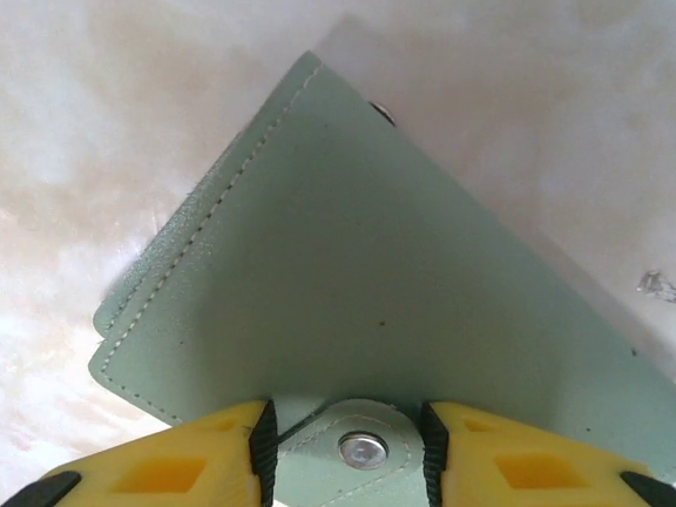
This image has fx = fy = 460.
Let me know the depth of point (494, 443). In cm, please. About 7.1 centimeters from the camera.
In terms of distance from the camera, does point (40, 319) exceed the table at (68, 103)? yes
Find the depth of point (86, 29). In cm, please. About 8.1 centimeters.
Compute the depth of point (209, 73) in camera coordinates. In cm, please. Close to 8.2 centimeters.
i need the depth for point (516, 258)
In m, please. I'd say 0.084 meters.
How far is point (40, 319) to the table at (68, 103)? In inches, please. roughly 2.1 inches
